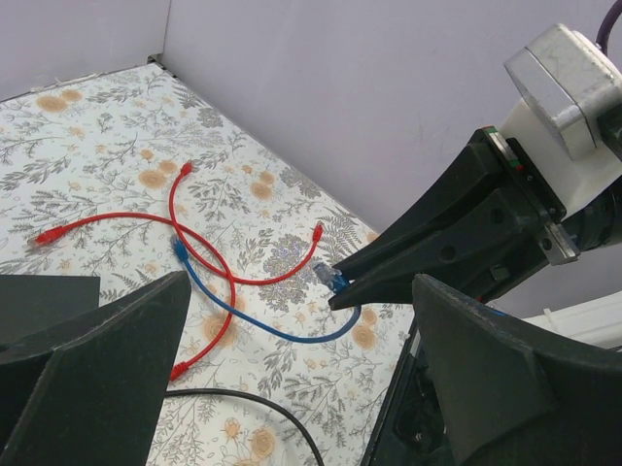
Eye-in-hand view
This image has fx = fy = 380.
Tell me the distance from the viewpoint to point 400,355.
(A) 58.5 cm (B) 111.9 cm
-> (A) 58.5 cm
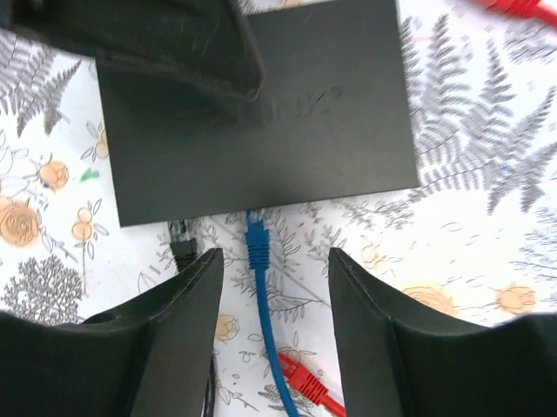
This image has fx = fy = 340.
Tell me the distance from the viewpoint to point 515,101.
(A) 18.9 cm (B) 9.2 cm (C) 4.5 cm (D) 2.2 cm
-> (A) 18.9 cm
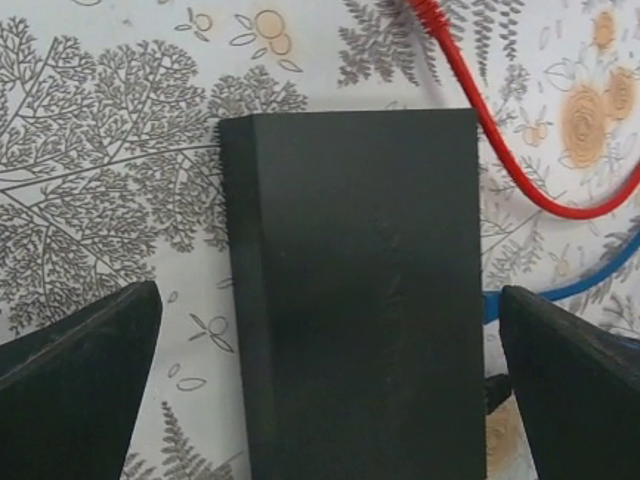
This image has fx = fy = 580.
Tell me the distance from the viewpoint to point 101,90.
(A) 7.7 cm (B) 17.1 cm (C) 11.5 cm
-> (B) 17.1 cm
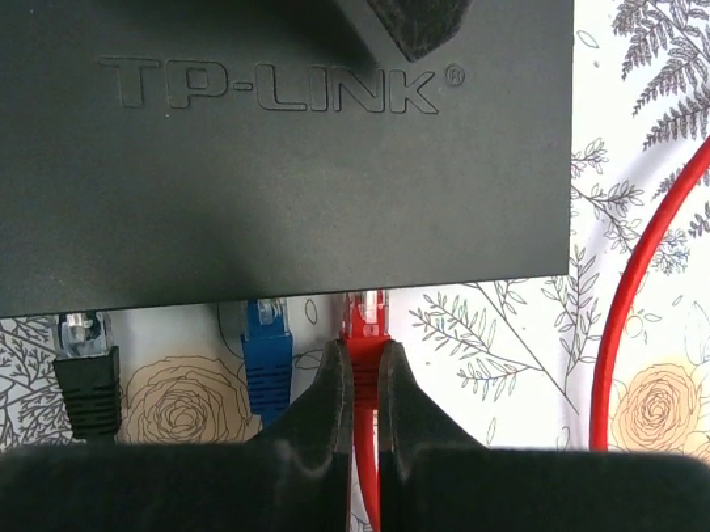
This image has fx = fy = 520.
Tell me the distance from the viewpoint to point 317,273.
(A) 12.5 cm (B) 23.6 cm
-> (A) 12.5 cm
